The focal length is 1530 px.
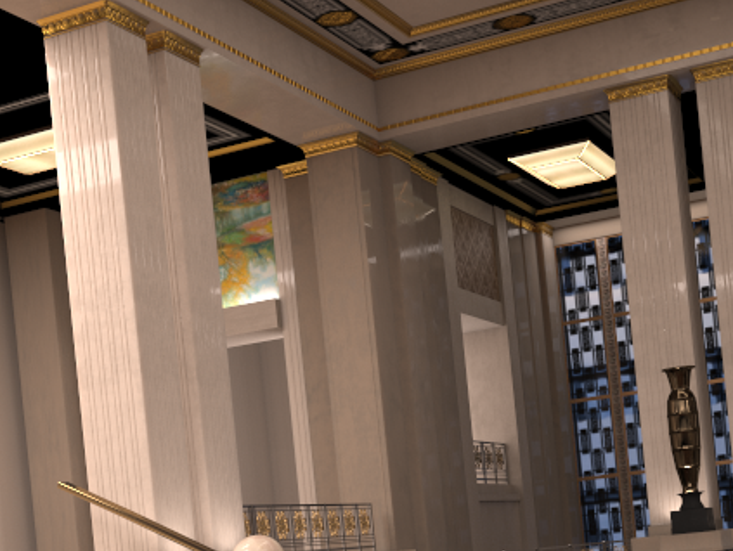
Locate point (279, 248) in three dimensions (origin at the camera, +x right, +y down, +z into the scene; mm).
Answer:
(-1168, -348, 20918)

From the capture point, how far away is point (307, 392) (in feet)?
67.1

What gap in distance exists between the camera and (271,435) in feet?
94.5

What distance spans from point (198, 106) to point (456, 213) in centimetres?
789

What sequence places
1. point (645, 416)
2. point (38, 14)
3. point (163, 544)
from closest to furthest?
point (163, 544), point (38, 14), point (645, 416)

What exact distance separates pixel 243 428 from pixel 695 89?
11.4 metres

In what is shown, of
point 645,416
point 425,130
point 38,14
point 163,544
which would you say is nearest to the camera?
point 163,544

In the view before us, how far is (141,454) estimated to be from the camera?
45.6 feet

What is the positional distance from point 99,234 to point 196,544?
3.22 m

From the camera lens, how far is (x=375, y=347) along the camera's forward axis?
19.4 meters

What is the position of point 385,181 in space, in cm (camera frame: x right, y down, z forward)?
(23, -118, 2039)

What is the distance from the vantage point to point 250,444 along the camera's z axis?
28.1m

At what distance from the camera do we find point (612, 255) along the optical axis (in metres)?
26.7

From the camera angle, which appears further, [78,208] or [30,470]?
[30,470]

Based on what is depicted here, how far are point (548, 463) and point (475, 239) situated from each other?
410 centimetres

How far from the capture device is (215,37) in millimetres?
16407

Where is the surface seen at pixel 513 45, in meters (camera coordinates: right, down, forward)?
(1.77, -2.73, 19.75)

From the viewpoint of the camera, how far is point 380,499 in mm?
19063

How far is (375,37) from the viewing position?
63.1 feet

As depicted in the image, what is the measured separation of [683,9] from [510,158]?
13.5 feet

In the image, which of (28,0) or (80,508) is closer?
(28,0)

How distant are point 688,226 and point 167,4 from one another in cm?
720

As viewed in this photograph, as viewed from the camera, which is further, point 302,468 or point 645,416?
point 302,468
